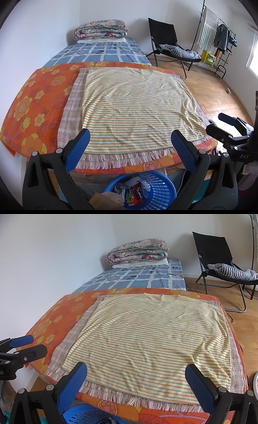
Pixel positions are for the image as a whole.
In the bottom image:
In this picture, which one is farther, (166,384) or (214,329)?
(214,329)

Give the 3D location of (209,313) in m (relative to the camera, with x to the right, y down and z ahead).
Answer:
(0.339, -0.032, 0.419)

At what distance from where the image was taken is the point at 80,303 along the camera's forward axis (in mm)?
717

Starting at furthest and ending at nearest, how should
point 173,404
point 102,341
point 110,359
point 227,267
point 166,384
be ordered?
point 227,267 > point 102,341 > point 110,359 > point 166,384 > point 173,404

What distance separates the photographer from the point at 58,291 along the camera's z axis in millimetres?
910

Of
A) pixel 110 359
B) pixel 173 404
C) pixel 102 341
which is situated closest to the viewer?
pixel 173 404

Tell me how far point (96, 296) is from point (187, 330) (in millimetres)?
599

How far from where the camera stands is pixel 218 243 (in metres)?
1.004

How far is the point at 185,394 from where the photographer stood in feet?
0.698

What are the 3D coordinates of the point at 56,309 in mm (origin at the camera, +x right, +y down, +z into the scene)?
(-536, -79, 760)

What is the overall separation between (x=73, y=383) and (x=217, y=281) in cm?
205.4

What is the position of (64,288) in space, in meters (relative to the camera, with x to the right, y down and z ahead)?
(-0.610, -0.299, 0.968)

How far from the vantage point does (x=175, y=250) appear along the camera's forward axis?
1.494m

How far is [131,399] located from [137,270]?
1.208m

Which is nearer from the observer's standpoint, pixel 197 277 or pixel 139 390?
pixel 139 390

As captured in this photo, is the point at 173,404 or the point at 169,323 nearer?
the point at 173,404

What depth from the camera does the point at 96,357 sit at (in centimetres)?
34.3

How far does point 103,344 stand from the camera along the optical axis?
1.261 ft

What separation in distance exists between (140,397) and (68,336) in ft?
1.243

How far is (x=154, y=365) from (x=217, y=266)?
1.061 metres

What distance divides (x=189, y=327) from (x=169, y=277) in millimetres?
613

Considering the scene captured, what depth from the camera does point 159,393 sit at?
23.0cm

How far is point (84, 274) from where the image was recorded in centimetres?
119.3
